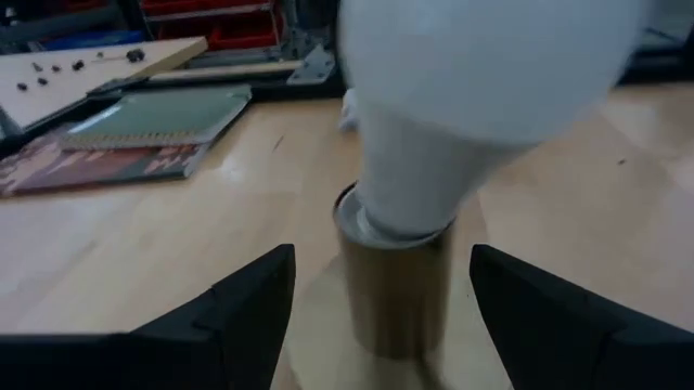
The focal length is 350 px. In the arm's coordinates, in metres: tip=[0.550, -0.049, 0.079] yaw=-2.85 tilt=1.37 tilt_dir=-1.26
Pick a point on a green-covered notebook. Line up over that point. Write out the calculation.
Green-covered notebook: pixel (175, 117)
Going straight down, the gripper lands at: (382, 258)
Gap right in the image ≈ -0.198 m
Gap up in the image ≈ 0.273 m
Image right, in the arm's axes = (cos(yaw), sin(yaw)) = (cos(-2.85), sin(-2.85)) = (-0.958, -0.287)
Image up, in the arm's axes = (-sin(yaw), cos(yaw)) = (0.287, -0.958)
Move = gap right × image right + gap up × image up = -0.198 × (-0.958, -0.287) + 0.273 × (0.287, -0.958) = (0.268, -0.205) m
Goal = tip + move = (0.550, -0.049) + (0.268, -0.205) = (0.818, -0.254) m
Length of the move = √(0.268² + (-0.205)²) = 0.337 m
Lined up before the move (within 0.02 m)? 0.337 ≥ 0.02, so no
